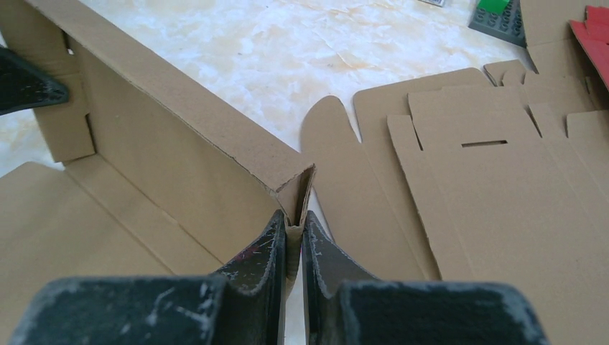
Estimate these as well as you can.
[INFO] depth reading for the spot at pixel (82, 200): 239 mm
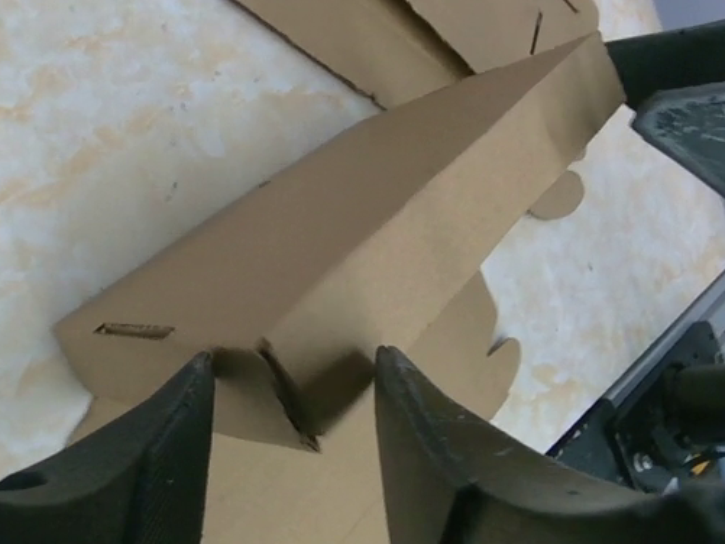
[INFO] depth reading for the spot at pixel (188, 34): 292 mm
